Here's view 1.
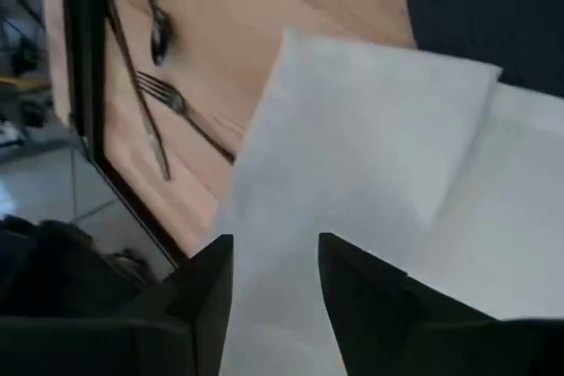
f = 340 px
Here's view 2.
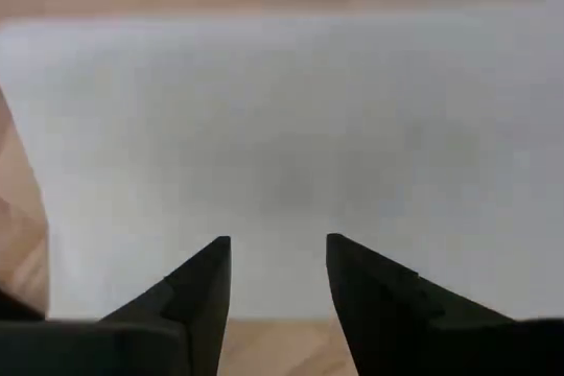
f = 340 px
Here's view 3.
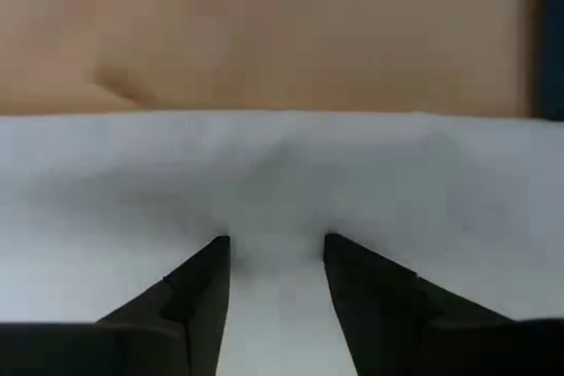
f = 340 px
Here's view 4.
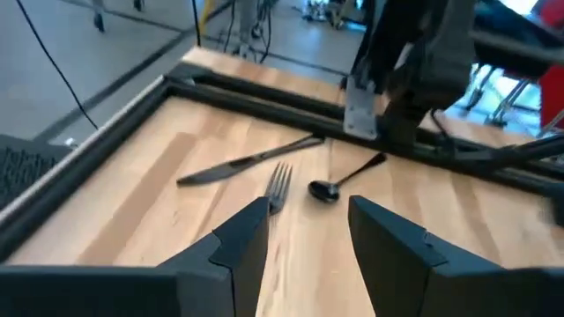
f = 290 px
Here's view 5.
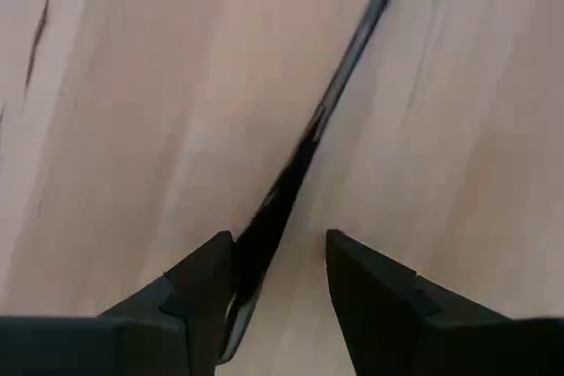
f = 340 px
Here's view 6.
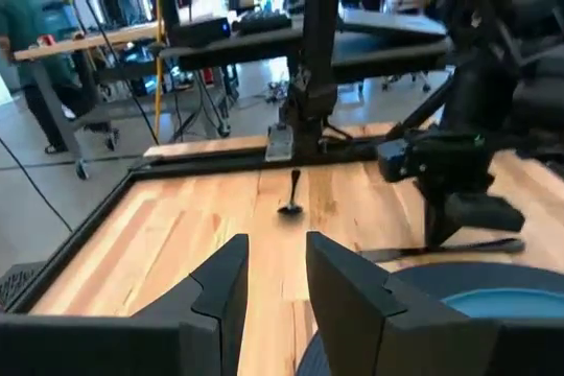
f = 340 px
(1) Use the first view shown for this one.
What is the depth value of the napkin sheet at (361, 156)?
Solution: Approx. 24.2 cm.
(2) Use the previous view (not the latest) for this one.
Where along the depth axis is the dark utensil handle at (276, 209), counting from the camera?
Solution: Approx. 10.0 cm.
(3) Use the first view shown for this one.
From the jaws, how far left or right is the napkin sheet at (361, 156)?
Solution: 7.0 cm to the right.
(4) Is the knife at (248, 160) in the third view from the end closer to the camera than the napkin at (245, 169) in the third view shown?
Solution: No.
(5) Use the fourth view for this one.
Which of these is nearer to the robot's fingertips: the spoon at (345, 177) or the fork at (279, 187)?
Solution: The fork.
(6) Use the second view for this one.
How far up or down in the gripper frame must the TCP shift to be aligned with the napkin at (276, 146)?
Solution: 2.6 cm up.
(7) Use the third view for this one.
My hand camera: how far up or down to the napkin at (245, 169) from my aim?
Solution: 2.7 cm up.
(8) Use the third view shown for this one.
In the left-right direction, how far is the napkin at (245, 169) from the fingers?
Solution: 1.1 cm to the left.
